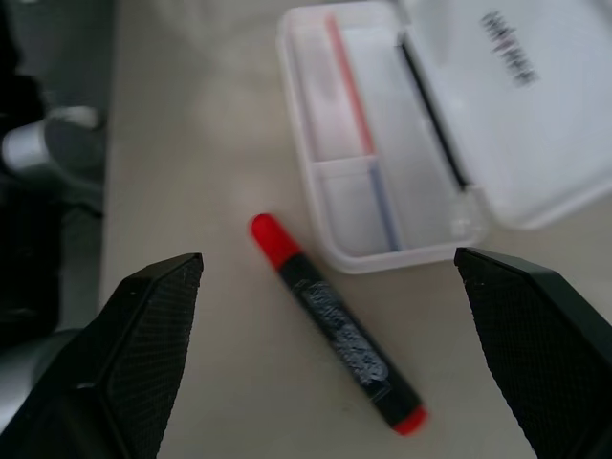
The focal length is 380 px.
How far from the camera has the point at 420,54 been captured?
0.796ft

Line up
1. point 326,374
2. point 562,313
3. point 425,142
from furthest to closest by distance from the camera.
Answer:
1. point 425,142
2. point 326,374
3. point 562,313

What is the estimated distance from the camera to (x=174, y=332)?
0.264 ft

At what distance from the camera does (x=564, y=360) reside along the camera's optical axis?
62 mm

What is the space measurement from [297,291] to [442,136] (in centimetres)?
12.6

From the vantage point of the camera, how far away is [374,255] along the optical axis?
197mm

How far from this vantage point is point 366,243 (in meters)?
0.202

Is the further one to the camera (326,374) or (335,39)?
(335,39)

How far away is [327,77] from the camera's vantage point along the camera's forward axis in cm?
25.4

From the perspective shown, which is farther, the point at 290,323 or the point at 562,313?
the point at 290,323

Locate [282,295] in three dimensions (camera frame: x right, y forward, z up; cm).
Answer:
(-1.0, 19.6, -3.5)

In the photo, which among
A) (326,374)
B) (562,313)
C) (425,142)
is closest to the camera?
(562,313)

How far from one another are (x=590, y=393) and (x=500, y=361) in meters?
0.023

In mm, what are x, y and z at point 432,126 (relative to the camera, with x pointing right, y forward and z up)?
(81, 231, 62)

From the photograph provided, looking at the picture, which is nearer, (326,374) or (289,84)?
(326,374)

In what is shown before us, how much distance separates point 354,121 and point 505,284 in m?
0.176

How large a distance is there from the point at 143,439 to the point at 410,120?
0.725ft

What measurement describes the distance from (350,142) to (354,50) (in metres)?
0.080

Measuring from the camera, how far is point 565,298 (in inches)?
2.61

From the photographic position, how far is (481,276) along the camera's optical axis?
0.089 meters

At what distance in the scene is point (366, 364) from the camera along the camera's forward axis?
0.168 metres

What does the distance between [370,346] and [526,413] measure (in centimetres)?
10.4

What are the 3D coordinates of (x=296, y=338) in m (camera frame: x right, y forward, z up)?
(-0.002, 0.186, -0.054)
